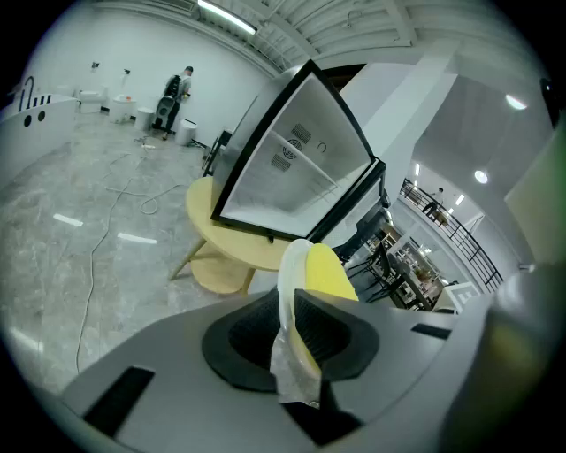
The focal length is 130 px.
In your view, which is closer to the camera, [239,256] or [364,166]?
[239,256]

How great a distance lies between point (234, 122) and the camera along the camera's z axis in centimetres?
240.4

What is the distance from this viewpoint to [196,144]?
2505 mm

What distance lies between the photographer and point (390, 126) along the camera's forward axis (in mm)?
497

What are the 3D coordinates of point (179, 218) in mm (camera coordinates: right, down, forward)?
(-981, -63, 1070)

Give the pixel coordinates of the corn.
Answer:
[330,269]

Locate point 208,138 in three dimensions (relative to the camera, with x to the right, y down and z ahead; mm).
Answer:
(-1736, -1993, 2489)

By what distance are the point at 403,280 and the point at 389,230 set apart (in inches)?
166.99

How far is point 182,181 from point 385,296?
11.543 feet

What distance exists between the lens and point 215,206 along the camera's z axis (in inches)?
13.16

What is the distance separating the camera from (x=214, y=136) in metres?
2.502

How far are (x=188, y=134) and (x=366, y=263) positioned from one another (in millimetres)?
4145

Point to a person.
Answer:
[174,93]

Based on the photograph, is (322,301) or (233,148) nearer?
(322,301)

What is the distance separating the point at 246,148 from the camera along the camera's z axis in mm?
267

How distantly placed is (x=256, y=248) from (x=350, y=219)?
0.560 meters

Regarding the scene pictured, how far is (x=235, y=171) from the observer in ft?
0.960

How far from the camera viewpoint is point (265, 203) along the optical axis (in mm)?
583

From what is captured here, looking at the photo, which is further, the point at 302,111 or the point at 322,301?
the point at 302,111
